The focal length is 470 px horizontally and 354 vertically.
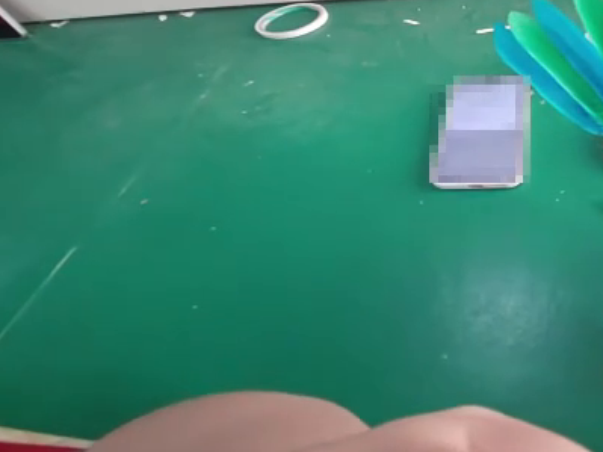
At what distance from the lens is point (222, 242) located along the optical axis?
0.46 m

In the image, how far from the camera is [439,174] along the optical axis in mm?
390

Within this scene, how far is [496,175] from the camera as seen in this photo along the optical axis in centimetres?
35.8

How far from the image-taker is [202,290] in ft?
1.45

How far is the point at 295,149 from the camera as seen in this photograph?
47.5 cm

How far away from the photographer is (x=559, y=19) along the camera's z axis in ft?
0.57

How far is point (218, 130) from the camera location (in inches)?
21.07
